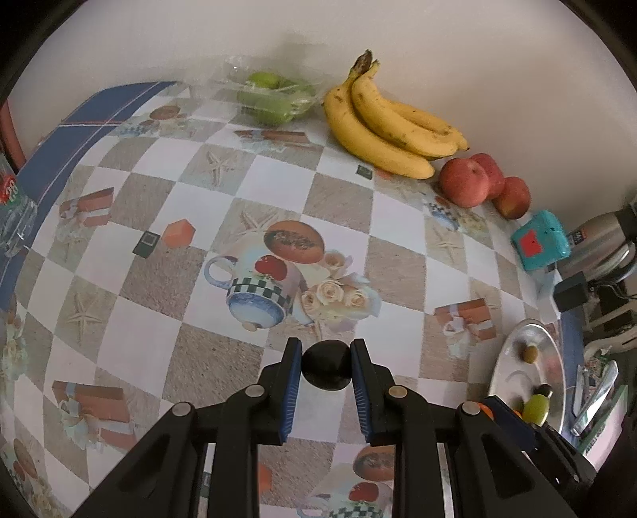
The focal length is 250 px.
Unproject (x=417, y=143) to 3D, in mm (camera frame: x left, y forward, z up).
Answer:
(-114, 244, 164)

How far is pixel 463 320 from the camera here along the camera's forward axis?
8.82 inches

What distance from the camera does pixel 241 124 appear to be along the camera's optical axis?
0.26 m

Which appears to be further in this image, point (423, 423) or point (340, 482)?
point (340, 482)

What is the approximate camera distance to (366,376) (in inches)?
3.51

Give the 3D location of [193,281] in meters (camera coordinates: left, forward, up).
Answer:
(0.101, 0.172, -0.001)

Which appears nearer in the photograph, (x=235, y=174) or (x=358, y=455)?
(x=358, y=455)

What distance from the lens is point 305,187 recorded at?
231 mm

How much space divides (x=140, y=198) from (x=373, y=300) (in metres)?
0.24

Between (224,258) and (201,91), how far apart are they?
253mm

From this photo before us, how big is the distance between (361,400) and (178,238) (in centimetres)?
18.6

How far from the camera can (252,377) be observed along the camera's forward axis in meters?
0.16

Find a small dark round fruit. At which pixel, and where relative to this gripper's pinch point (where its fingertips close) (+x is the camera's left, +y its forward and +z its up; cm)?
(326, 368), offset (-0.2, -2.1, -0.7)

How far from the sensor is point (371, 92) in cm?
22.5

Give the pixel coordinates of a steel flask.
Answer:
(605, 243)

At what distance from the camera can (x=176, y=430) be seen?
52mm

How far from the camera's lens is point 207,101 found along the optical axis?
0.857 feet

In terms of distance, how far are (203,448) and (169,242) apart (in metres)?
0.17

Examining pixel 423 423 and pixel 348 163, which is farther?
pixel 348 163
